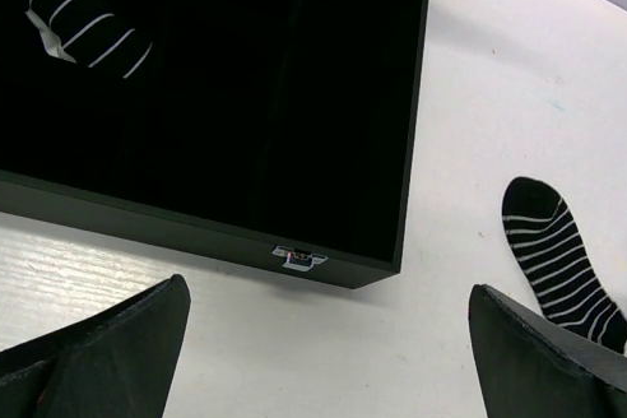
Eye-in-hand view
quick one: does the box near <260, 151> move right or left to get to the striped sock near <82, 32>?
left
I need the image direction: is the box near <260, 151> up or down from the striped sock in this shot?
down
